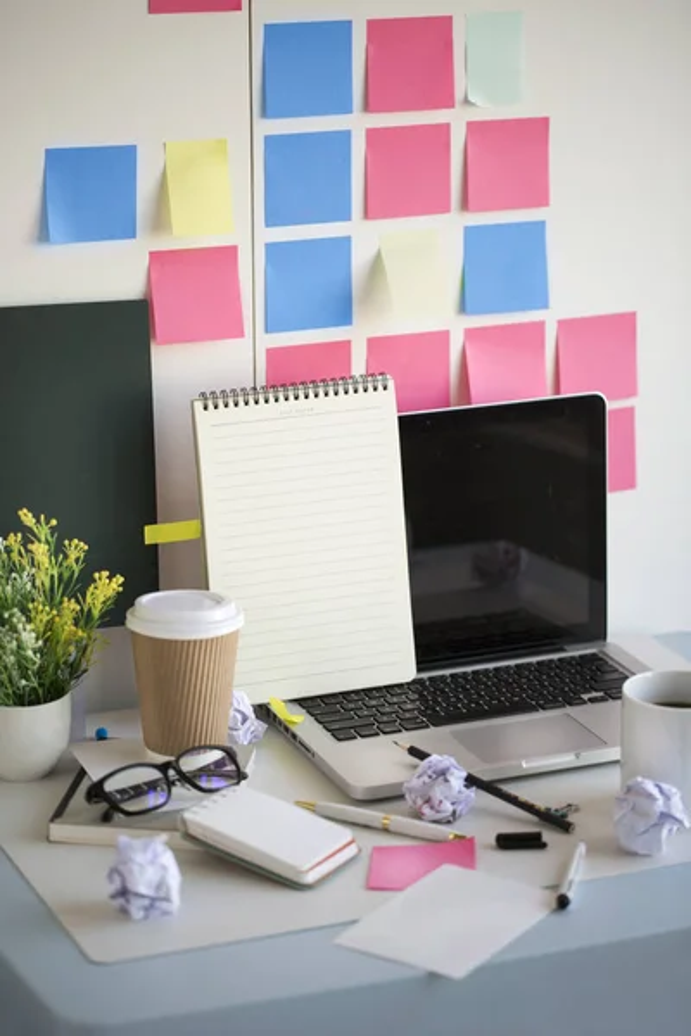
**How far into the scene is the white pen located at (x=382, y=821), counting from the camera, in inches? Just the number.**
67.8

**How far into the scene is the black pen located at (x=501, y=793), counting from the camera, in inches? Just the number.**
68.9

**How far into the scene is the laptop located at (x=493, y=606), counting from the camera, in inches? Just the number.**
79.3

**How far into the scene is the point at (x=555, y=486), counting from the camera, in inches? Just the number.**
79.6

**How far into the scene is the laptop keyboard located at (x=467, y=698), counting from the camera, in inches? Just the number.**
75.7

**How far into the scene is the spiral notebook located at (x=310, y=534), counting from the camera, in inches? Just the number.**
75.7

